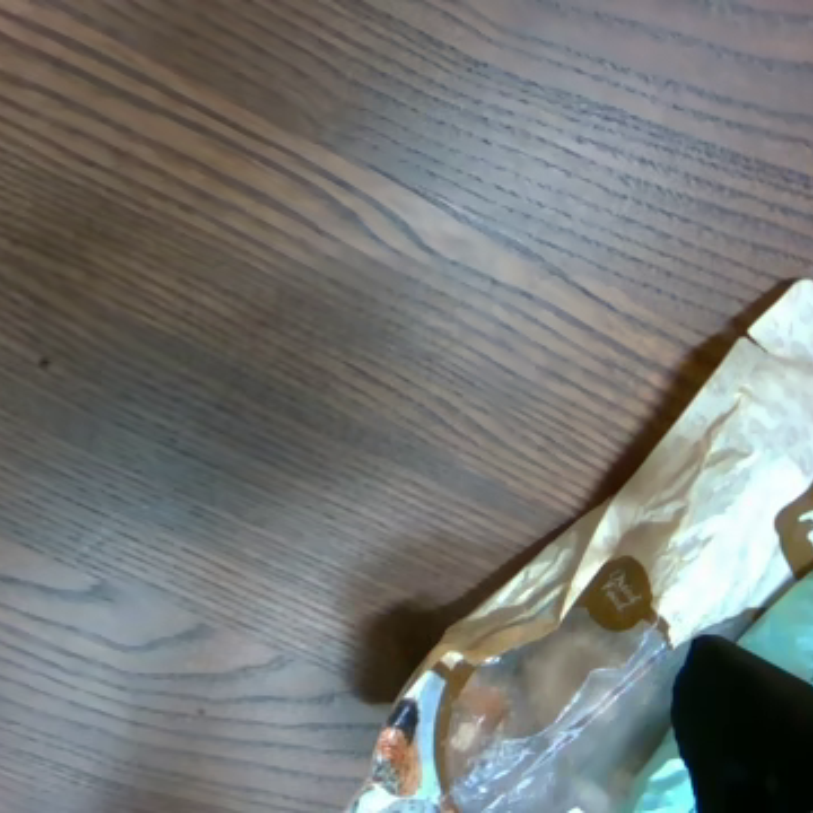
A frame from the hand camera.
how far is the packet seen at [798, 461] in front of gripper along the direction its pointing
Use mm. Reply in plain English. The forward offset of the packet seen at [798, 461] from the gripper's fingertips along the approach axis is 119 mm.
State the lateral offset of the packet seen at [798, 461] with respect to the gripper tips. Use mm. Reply in plain English. The left/right gap between the gripper fingers and the packet seen at [798, 461] measures 145 mm right.
